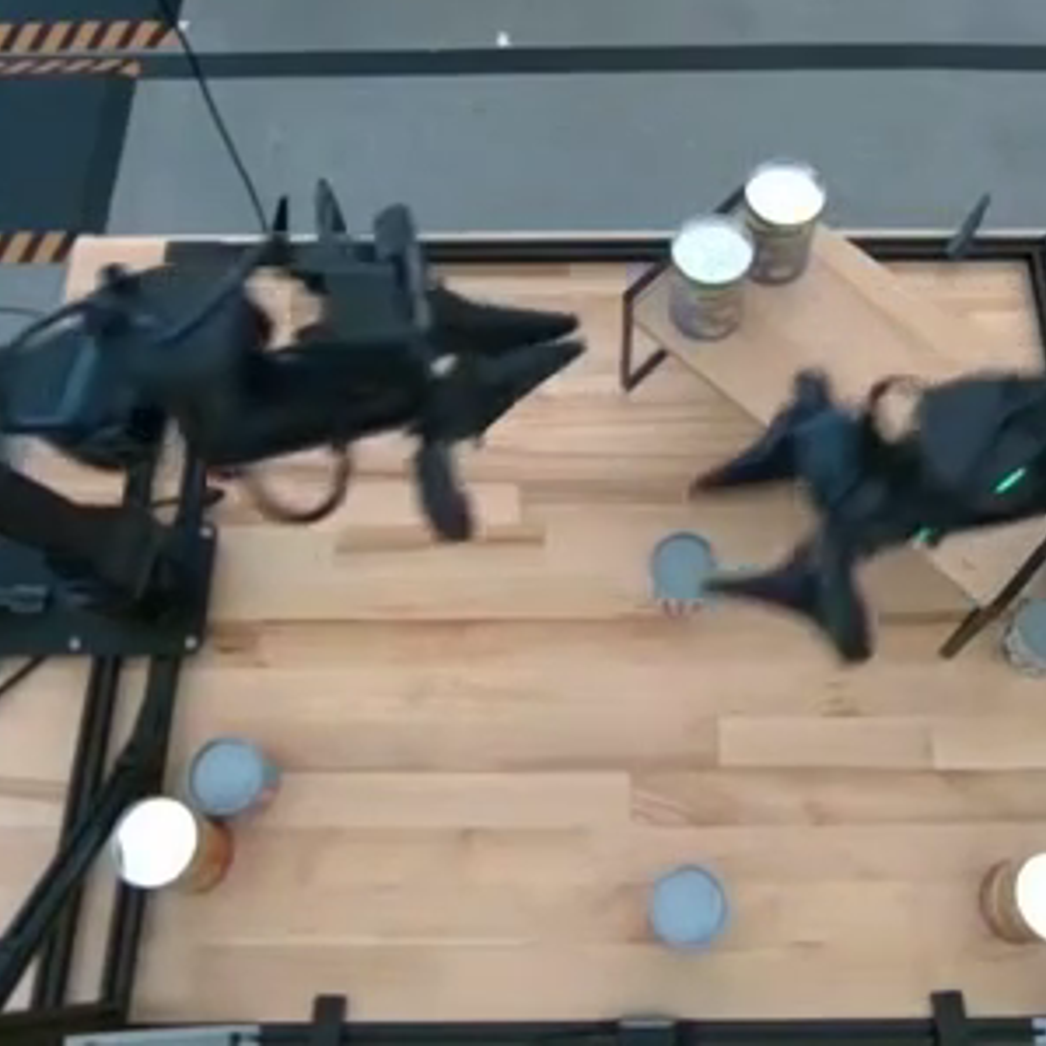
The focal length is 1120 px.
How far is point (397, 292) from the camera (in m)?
0.609
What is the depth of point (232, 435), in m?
0.565
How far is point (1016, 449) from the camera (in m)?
0.557
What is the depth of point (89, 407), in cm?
56.2
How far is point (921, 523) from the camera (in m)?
0.642
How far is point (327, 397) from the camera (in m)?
0.555
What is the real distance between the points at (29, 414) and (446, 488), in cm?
22.6
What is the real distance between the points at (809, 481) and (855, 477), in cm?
2.6
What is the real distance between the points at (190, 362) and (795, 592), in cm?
34.5
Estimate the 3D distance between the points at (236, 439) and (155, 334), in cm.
8.9
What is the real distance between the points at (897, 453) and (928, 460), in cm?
1.8
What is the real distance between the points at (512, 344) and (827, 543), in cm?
22.3
